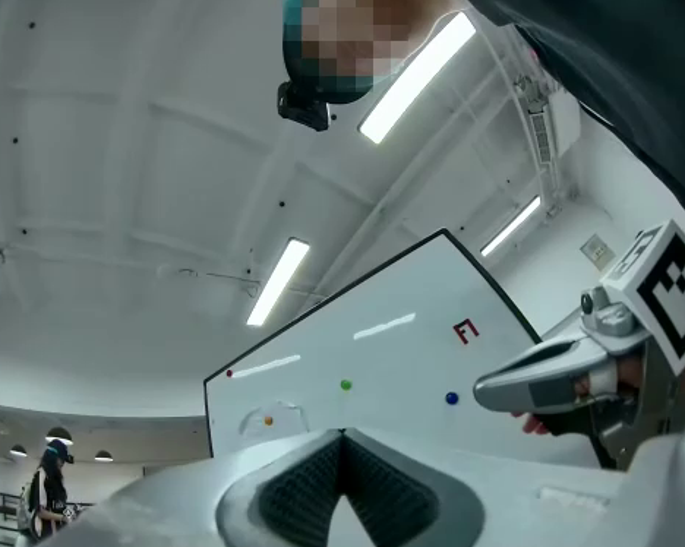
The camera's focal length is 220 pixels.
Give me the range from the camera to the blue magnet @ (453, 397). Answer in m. 0.444 m.
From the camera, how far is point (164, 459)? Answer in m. 2.301 m.
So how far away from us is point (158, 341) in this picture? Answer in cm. 259.3 cm.
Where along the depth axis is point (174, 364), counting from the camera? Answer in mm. 2737 mm.
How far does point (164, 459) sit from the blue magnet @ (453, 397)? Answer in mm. 4784 mm.
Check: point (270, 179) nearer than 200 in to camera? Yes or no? Yes.
